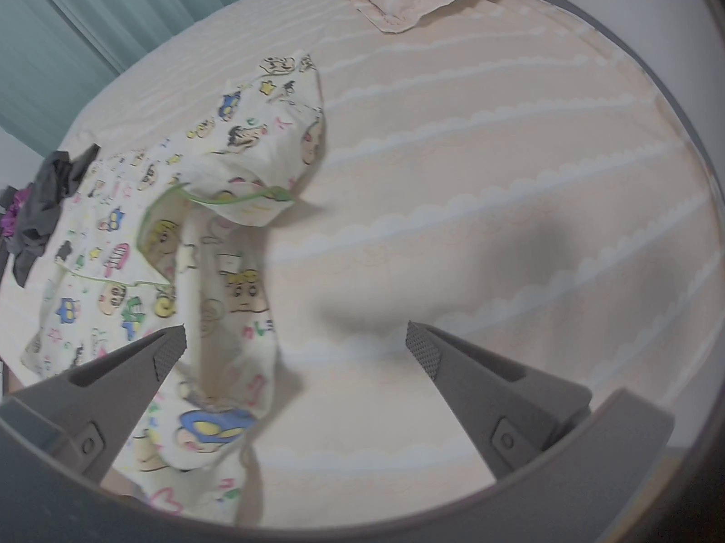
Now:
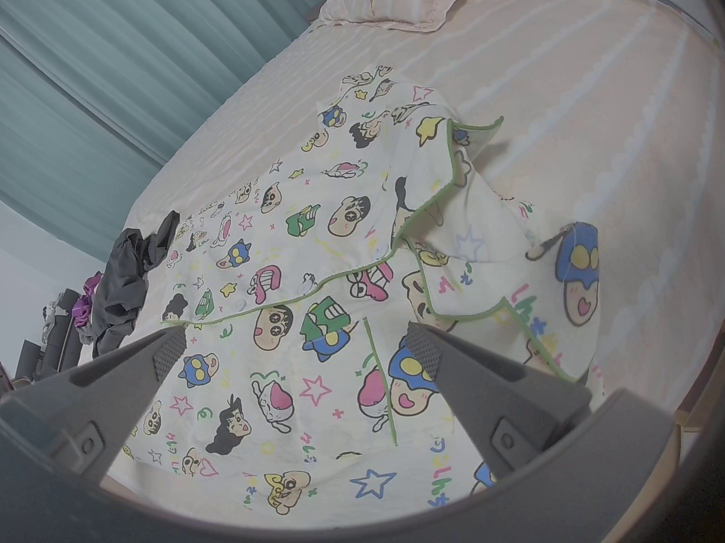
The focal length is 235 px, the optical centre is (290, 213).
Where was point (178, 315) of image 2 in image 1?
[63, 261]
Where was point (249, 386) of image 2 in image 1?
[90, 337]
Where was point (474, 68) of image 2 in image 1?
[389, 105]
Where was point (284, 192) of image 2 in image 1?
[159, 174]
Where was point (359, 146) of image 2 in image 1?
[226, 153]
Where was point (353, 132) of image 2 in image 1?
[231, 135]
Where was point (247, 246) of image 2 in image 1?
[121, 215]
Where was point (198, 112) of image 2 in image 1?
[169, 25]
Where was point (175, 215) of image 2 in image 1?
[96, 149]
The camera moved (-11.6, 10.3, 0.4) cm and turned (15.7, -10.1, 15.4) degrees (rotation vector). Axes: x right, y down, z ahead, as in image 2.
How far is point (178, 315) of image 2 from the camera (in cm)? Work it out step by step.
Same point in image 1: (63, 261)
Lens distortion: too large to triangulate
Estimated depth ≈ 29.0 cm
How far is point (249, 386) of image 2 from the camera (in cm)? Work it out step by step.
Same point in image 1: (90, 337)
Lens distortion: too large to triangulate
Estimated depth ≈ 18.9 cm
